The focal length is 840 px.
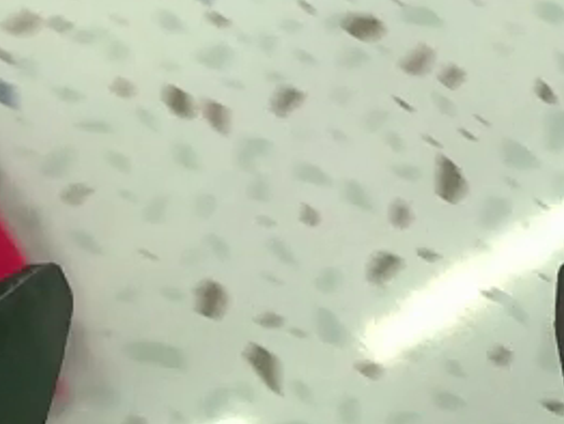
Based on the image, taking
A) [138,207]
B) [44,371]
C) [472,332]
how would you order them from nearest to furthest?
[44,371] → [472,332] → [138,207]

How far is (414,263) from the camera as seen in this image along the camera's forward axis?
438 millimetres

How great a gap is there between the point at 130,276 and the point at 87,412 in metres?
0.071

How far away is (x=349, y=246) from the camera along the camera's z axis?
444 millimetres

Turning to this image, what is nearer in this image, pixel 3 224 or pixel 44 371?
pixel 44 371

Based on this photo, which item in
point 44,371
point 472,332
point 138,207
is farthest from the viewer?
point 138,207

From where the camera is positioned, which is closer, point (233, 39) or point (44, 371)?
point (44, 371)

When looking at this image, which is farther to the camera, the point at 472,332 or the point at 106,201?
the point at 106,201

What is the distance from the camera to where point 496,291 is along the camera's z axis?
429 millimetres

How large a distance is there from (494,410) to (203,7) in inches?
10.79

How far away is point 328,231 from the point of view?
1.468ft

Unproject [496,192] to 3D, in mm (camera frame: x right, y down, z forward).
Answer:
(114, -10, 441)

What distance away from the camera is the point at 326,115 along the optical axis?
0.463 metres

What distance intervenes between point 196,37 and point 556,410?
0.919 ft

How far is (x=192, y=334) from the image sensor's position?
1.455 feet

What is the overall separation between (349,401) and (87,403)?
13.3 cm

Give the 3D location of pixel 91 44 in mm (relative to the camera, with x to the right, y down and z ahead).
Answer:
(-110, -98, 491)

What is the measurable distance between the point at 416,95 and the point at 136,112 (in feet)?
0.515

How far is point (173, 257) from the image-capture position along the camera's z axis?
0.454 metres

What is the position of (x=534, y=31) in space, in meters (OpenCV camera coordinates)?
(0.143, -0.102, 0.459)

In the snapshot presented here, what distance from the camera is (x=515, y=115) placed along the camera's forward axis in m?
0.449

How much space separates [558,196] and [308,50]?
160 millimetres

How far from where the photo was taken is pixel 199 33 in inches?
19.05
